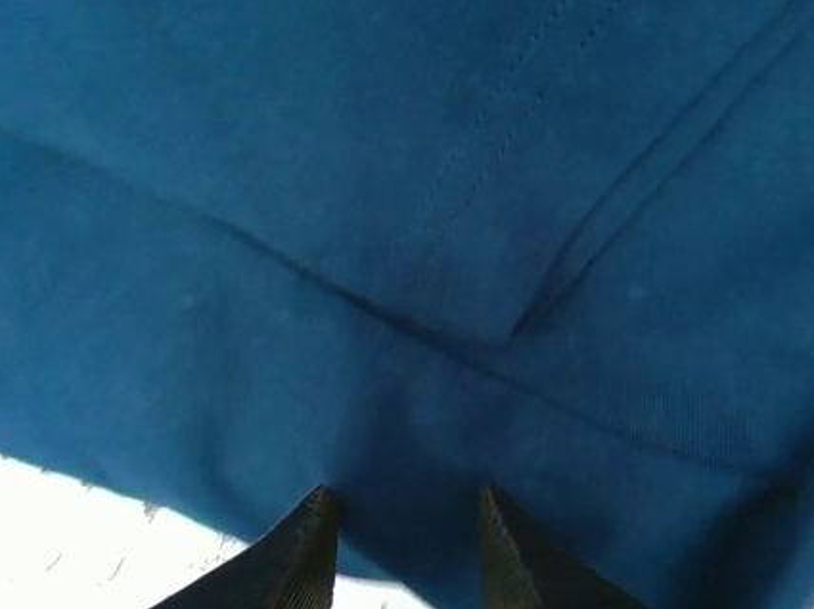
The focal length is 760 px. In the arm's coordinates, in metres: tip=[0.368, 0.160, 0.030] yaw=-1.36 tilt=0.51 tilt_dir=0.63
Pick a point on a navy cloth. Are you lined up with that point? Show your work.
Navy cloth: at (610, 226)
Going straight down, the gripper lands at: (414, 479)
Offset right in the image ≈ 0.034 m
Offset up in the image ≈ 0.053 m
Image right, in the arm's axes = (cos(yaw), sin(yaw)) = (cos(-1.36), sin(-1.36)) = (0.209, -0.978)
Image up, in the arm's axes = (-sin(yaw), cos(yaw)) = (0.978, 0.209)
Move = offset right × image right + offset up × image up = 0.034 × (0.209, -0.978) + 0.053 × (0.978, 0.209) = (0.059, -0.022) m
New position = tip + move = (0.368, 0.160) + (0.059, -0.022) = (0.427, 0.138) m
Length of the move = √(0.059² + (-0.022)²) = 0.063 m
Lined up (within 0.02 m)? 0.063 ≥ 0.02, so no
